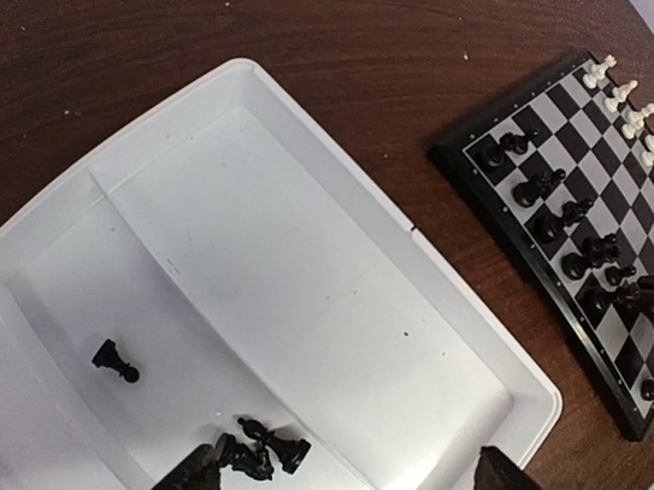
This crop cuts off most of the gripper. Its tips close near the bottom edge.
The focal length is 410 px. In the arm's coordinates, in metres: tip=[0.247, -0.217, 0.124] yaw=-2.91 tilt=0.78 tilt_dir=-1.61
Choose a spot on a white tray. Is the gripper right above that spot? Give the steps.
White tray: at (219, 241)
Going straight down, the gripper lands at: (292, 427)
Offset right in the picture ~ -0.044 m
Offset up in the picture ~ 0.096 m
Picture right, in the arm's axes = (cos(yaw), sin(yaw)) = (cos(-2.91), sin(-2.91)) = (-0.973, -0.230)
Picture up, in the arm's axes = (-sin(yaw), cos(yaw)) = (0.230, -0.973)
Move = offset right * picture right + offset up * picture up = -0.044 * (-0.973, -0.230) + 0.096 * (0.230, -0.973) = (0.065, -0.083) m
New position = tip + move = (0.247, -0.217) + (0.065, -0.083) = (0.312, -0.300) m
Length of the move = sqrt(0.065**2 + (-0.083)**2) = 0.105 m
Lined up (within 0.02 m)? 0.105 >= 0.02, so no
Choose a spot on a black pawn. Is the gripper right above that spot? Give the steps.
Black pawn: at (107, 356)
Going straight down, the gripper lands at: (292, 427)
Offset right in the picture ~ -0.095 m
Offset up in the picture ~ 0.029 m
Picture right, in the arm's axes = (cos(yaw), sin(yaw)) = (cos(-2.91), sin(-2.91)) = (-0.973, -0.230)
Picture up, in the arm's axes = (-sin(yaw), cos(yaw)) = (0.230, -0.973)
Move = offset right * picture right + offset up * picture up = -0.095 * (-0.973, -0.230) + 0.029 * (0.230, -0.973) = (0.099, -0.006) m
New position = tip + move = (0.247, -0.217) + (0.099, -0.006) = (0.346, -0.223) m
Length of the move = sqrt(0.099**2 + (-0.006)**2) = 0.099 m
Lined up (within 0.02 m)? 0.099 >= 0.02, so no
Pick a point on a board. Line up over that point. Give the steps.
Board: at (620, 349)
Going straight down, the gripper lands at: (292, 427)
Offset right in the picture ~ 0.238 m
Offset up in the picture ~ 0.037 m
Picture right, in the arm's axes = (cos(yaw), sin(yaw)) = (cos(-2.91), sin(-2.91)) = (-0.973, -0.230)
Picture up, in the arm's axes = (-sin(yaw), cos(yaw)) = (0.230, -0.973)
Move = offset right * picture right + offset up * picture up = 0.238 * (-0.973, -0.230) + 0.037 * (0.230, -0.973) = (-0.223, -0.091) m
New position = tip + move = (0.247, -0.217) + (-0.223, -0.091) = (0.024, -0.308) m
Length of the move = sqrt((-0.223)**2 + (-0.091)**2) = 0.241 m
Lined up to begin with (within 0.02 m)? 0.241 >= 0.02, so no
